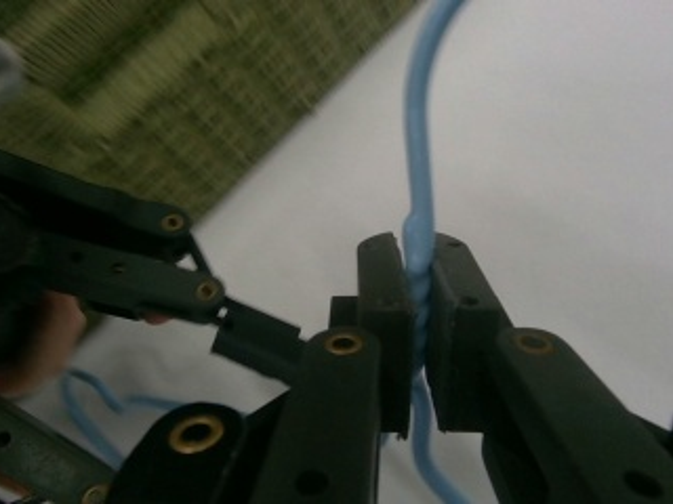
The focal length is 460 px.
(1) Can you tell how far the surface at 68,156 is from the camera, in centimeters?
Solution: 22.2
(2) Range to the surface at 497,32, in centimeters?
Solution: 23.0
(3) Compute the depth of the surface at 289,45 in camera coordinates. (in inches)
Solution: 9.9
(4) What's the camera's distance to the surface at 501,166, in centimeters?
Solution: 19.1
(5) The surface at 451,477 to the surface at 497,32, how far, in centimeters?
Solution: 21.0
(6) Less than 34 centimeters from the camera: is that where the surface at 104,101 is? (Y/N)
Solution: Y.
